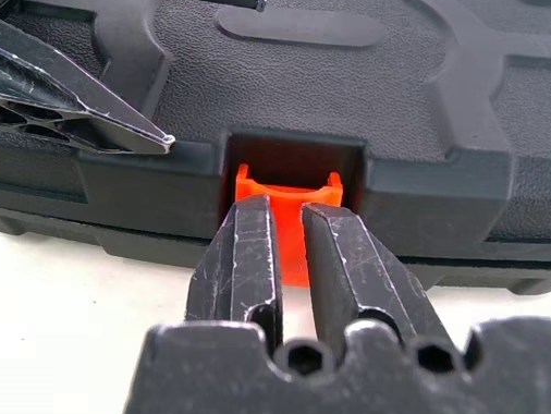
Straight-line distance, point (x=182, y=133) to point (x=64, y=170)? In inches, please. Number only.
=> 1.5
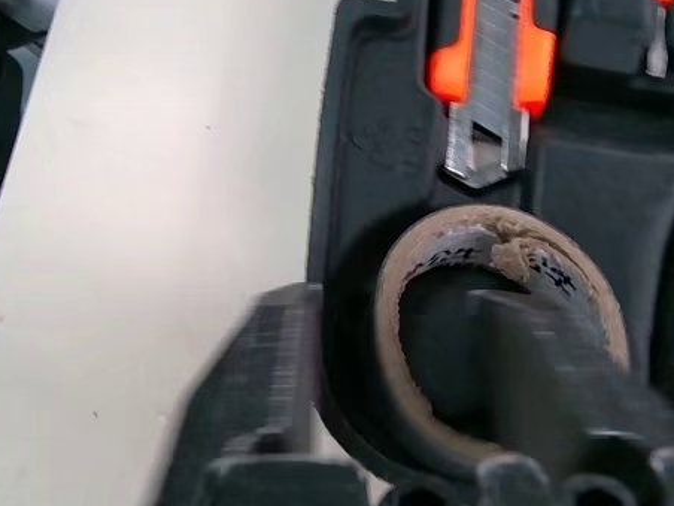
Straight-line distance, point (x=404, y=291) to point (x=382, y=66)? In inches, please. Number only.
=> 2.1
